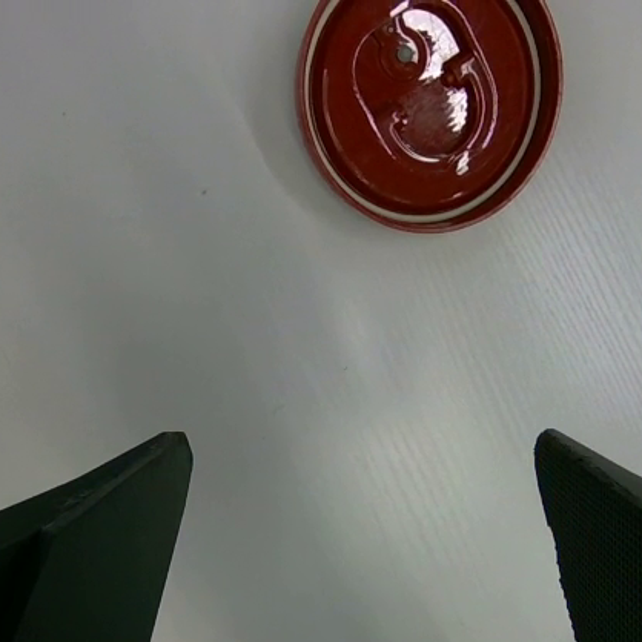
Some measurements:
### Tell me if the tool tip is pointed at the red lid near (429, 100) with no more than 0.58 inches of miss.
no

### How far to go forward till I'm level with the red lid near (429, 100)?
roughly 17.5 centimeters

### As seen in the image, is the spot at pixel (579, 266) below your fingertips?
no

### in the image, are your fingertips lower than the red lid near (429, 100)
yes

